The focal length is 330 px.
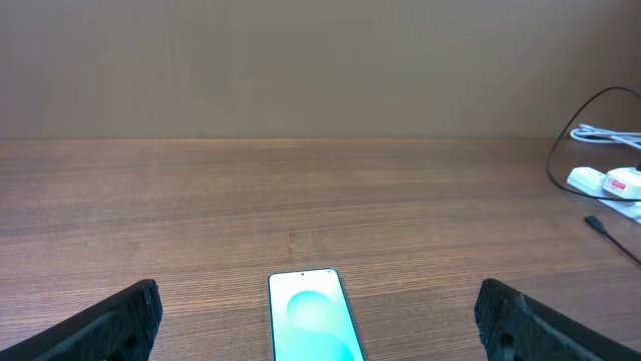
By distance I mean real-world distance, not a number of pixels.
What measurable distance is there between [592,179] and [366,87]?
1.353 feet

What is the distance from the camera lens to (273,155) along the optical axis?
559mm

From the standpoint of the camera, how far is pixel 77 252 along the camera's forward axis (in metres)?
0.332

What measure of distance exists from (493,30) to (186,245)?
642 mm

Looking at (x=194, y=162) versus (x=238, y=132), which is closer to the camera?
(x=194, y=162)

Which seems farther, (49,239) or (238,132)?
(238,132)

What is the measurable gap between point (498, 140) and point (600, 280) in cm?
42.0

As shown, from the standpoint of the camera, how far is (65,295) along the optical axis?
0.941ft

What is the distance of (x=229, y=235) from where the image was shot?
0.376m

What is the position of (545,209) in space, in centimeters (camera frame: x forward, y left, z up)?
(48.5, -33.7, -4.2)

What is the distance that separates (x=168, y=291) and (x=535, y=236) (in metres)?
0.443

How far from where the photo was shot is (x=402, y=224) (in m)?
0.423

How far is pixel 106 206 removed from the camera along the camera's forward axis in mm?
402

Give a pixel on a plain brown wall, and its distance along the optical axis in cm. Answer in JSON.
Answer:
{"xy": [301, 60], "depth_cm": 56.4}

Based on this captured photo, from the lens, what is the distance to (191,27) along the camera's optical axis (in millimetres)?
504

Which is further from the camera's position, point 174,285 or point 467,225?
point 467,225

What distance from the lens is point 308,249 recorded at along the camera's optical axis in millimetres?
367

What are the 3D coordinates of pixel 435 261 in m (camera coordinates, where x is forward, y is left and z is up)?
(0.368, -0.129, -0.091)
